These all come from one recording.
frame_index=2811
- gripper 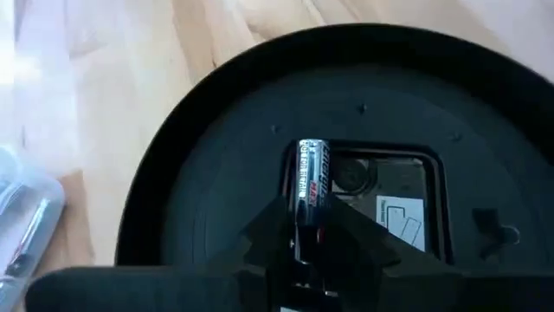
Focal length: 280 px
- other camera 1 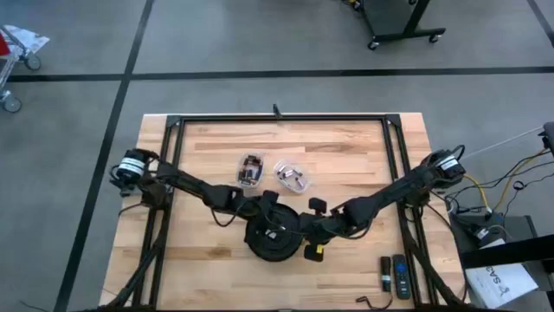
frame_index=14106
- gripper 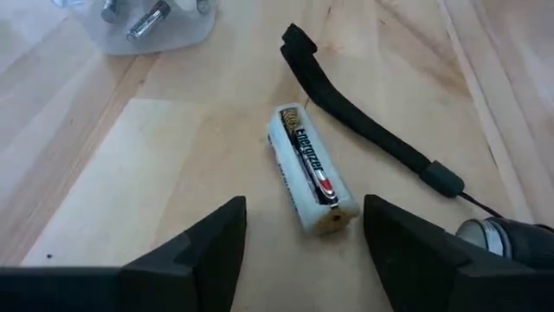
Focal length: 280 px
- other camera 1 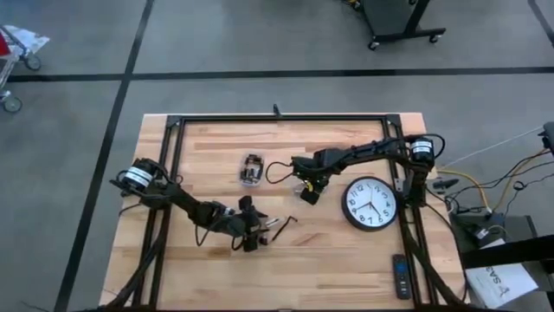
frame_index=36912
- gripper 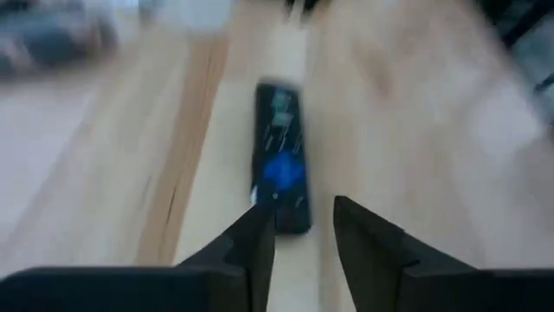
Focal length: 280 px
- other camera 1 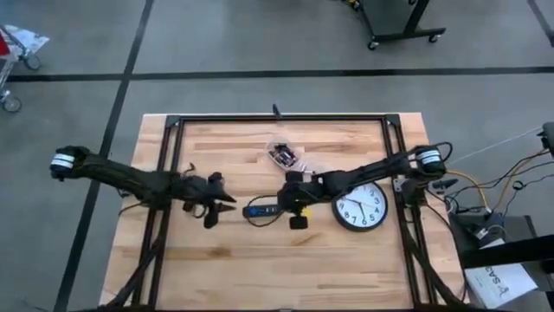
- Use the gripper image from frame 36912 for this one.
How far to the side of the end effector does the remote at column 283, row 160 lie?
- 8 mm to the left
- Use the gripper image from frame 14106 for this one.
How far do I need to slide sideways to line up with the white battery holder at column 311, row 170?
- 2 mm to the right
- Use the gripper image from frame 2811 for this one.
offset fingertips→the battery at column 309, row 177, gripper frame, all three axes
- 0 mm to the right / 16 mm up / 7 mm back
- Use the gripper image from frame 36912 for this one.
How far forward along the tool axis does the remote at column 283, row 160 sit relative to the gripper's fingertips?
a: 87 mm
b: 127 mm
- a
